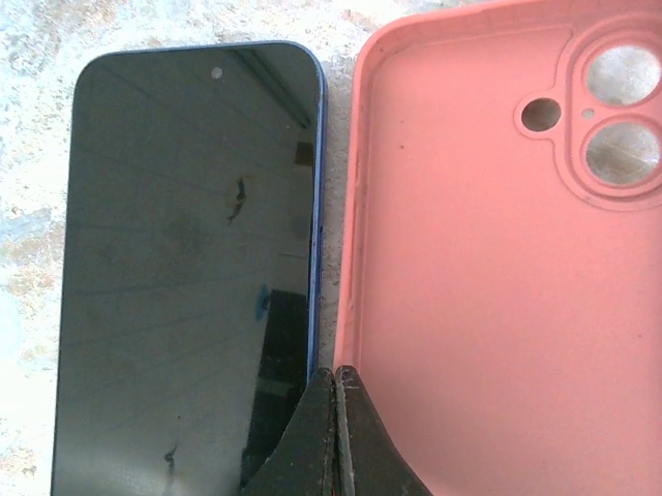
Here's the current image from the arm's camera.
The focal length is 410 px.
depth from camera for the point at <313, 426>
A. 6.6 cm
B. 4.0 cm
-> A
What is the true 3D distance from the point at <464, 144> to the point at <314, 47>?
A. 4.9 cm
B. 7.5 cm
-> A
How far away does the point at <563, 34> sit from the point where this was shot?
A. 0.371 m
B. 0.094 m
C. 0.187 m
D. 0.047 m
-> B
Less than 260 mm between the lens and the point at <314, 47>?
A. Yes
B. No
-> A
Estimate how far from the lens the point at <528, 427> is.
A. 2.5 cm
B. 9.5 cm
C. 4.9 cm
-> B
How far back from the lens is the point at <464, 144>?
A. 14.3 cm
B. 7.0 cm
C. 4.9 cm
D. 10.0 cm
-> D
